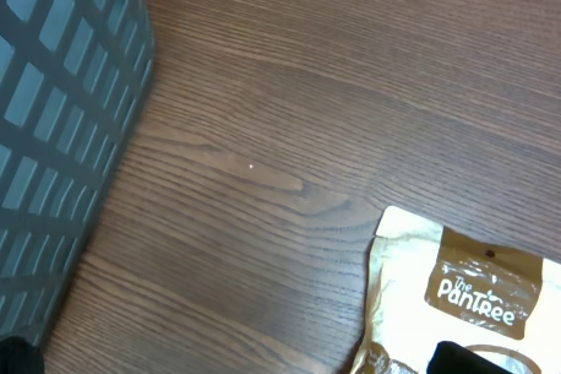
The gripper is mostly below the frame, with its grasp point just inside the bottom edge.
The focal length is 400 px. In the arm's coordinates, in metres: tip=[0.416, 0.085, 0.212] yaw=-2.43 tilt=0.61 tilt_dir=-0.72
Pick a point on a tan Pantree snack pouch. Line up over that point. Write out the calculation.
Tan Pantree snack pouch: at (466, 292)
Spot straight below the gripper: (251, 306)
Error right in the picture ≈ 0.149 m
Error up in the picture ≈ 0.012 m
Picture right, in the arm's axes = (cos(yaw), sin(yaw)) = (cos(-2.43), sin(-2.43)) = (-0.757, -0.653)
Picture up, in the arm's axes = (-sin(yaw), cos(yaw)) = (0.653, -0.757)
Move = error right · picture right + error up · picture up = 0.149 · (-0.757, -0.653) + 0.012 · (0.653, -0.757) = (-0.105, -0.106) m
Goal = tip + move = (0.416, 0.085) + (-0.105, -0.106) = (0.311, -0.021) m
Length of the move = √((-0.105)² + (-0.106)²) = 0.149 m
Lined up already (within 0.02 m)? 0.149 ≥ 0.02, so no
